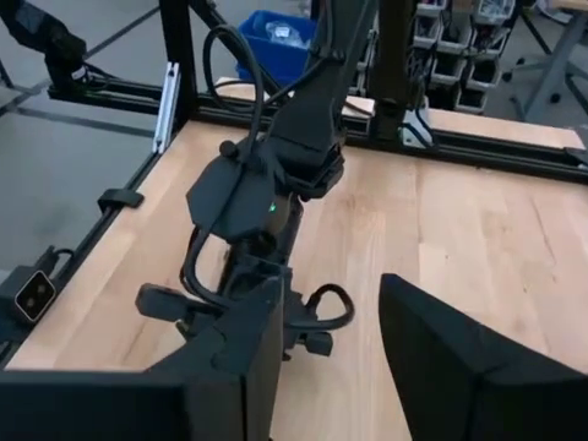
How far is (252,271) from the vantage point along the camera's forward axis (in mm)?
343

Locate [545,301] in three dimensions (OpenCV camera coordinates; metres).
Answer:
(0.314, 0.102, 0.493)

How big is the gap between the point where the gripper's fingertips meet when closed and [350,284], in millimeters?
393

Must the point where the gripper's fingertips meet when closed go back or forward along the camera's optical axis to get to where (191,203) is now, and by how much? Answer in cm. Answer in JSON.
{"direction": "forward", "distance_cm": 18.5}

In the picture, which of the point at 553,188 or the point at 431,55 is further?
the point at 431,55

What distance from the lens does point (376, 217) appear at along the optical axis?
22.99 inches

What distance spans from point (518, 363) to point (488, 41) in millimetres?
2373

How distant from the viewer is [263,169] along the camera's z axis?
11.60 inches

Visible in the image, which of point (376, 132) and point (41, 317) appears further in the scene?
point (376, 132)

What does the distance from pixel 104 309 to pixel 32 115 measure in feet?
7.691

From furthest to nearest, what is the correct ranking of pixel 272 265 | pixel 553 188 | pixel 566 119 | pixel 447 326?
pixel 566 119 > pixel 553 188 > pixel 272 265 > pixel 447 326

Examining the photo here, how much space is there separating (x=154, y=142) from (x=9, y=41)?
2753mm

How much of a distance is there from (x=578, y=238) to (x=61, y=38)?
875 mm

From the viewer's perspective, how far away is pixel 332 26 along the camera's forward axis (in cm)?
33.8

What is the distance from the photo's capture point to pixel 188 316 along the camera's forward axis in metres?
0.319

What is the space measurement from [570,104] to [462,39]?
1.293m

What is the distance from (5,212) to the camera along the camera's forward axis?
5.579 ft

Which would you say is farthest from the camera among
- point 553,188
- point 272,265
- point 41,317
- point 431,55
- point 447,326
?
point 431,55

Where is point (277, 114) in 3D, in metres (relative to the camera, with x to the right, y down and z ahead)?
(-0.015, -0.095, 0.358)

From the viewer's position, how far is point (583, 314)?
1.585 ft

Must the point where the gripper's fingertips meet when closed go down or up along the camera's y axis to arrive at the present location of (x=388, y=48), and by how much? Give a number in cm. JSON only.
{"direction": "up", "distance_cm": 25.4}

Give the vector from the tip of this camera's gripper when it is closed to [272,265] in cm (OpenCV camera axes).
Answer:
(-2.8, 2.0, 23.8)

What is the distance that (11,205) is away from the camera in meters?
1.733

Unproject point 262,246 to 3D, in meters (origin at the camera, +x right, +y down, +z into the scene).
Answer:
(-0.027, 0.023, 0.342)

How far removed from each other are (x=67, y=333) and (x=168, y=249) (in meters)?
0.149

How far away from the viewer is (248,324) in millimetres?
74

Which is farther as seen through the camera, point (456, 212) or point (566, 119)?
point (566, 119)
